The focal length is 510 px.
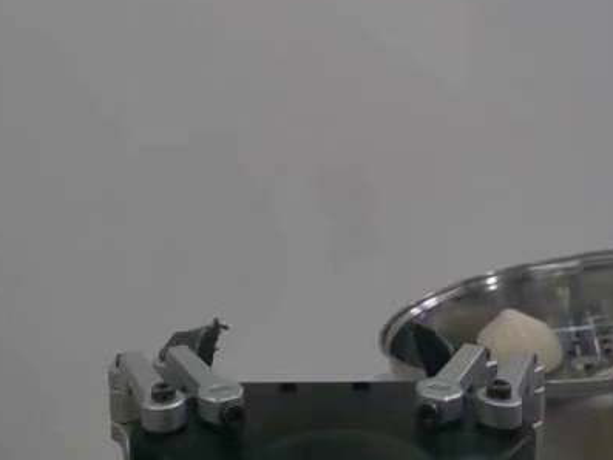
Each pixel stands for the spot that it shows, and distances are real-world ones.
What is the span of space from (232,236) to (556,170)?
47.7 centimetres

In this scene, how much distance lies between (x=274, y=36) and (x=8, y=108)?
0.353 metres

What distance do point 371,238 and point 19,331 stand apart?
1.592 ft

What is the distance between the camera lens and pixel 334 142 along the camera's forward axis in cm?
69.4

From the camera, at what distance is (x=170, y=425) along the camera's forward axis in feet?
0.529

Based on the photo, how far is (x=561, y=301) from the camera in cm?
51.6

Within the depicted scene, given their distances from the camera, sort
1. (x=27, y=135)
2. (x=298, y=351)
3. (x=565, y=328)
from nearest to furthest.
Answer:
(x=565, y=328)
(x=27, y=135)
(x=298, y=351)

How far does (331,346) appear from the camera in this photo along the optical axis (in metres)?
0.723

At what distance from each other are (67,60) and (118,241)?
239mm

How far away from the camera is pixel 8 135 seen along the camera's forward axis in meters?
0.624

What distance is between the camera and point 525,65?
2.372 ft

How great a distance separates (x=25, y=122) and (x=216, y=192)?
10.12 inches

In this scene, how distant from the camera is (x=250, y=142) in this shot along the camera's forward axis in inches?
26.65

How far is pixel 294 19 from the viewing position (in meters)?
0.670

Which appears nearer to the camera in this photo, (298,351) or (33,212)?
(33,212)

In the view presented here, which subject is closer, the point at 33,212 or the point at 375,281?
the point at 33,212

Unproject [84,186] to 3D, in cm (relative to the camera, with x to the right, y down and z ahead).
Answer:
(-28.9, -5.7, 64.7)

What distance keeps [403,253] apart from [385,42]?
29.3cm

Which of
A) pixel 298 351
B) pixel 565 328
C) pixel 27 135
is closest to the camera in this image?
pixel 565 328

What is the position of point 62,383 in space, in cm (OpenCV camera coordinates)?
(-32.6, 20.4, 66.9)

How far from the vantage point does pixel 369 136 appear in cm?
70.1

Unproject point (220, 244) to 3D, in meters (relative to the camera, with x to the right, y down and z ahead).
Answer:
(-0.117, 0.019, 0.684)
